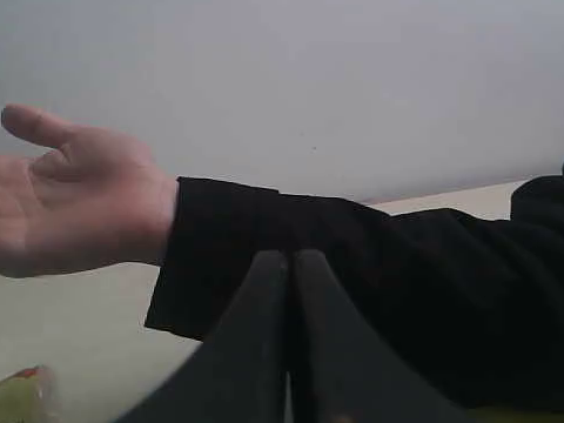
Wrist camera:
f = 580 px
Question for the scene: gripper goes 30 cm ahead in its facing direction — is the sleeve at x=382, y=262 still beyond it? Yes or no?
no

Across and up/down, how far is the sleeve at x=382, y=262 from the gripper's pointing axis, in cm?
right: 4.9 cm / down: 9.0 cm

